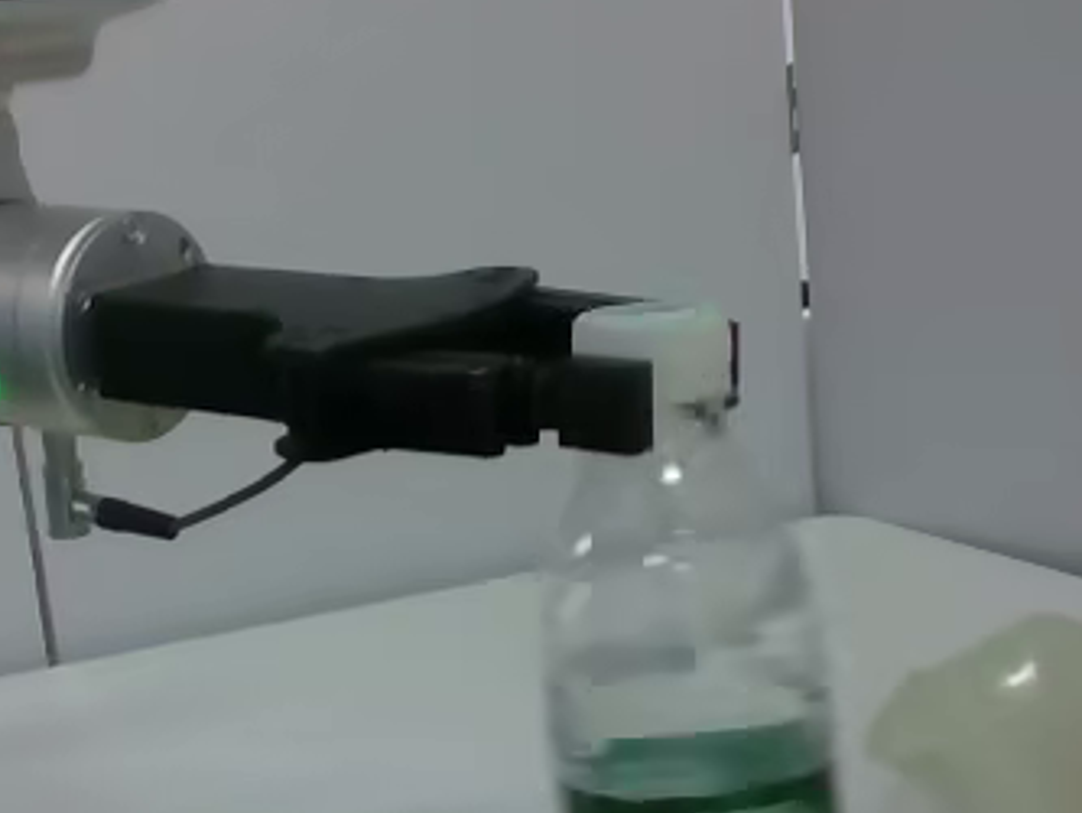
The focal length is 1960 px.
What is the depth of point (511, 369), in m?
0.42
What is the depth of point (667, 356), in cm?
40.8
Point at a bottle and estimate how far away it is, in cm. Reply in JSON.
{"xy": [683, 668], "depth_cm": 41.3}
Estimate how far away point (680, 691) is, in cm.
41.3
